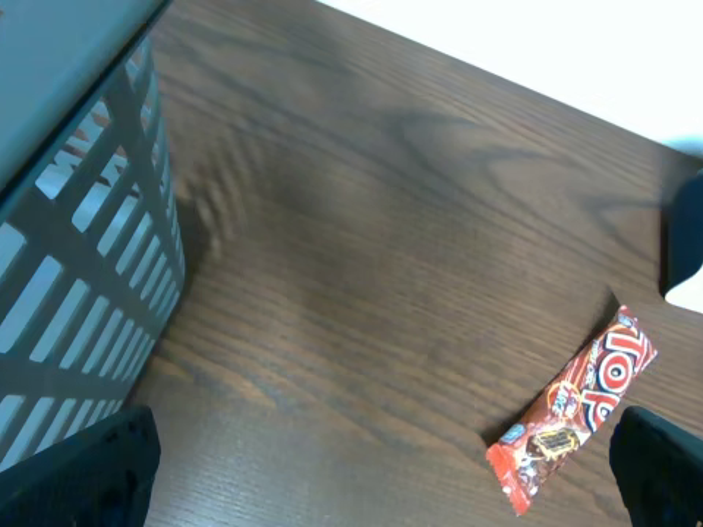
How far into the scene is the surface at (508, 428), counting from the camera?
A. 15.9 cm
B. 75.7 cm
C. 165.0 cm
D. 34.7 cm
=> D
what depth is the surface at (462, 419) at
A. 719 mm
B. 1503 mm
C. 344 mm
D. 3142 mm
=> C
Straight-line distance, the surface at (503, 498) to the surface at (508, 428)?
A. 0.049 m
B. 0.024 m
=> A
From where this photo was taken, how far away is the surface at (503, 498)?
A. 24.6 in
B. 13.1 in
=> B
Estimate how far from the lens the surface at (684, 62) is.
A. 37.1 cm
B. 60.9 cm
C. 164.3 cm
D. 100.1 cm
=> A
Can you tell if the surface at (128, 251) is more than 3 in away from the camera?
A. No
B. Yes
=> B
